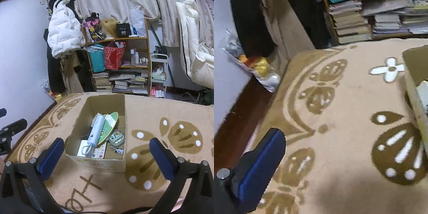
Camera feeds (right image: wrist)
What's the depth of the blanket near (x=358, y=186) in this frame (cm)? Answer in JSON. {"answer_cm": 32.7}
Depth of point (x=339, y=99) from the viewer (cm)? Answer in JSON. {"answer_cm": 47.7}
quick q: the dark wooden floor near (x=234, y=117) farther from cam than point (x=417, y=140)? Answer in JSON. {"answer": true}
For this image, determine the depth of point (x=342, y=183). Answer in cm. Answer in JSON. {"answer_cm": 34.1}
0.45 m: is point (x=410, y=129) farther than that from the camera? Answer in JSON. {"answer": false}
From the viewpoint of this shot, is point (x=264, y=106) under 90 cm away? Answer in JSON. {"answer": false}
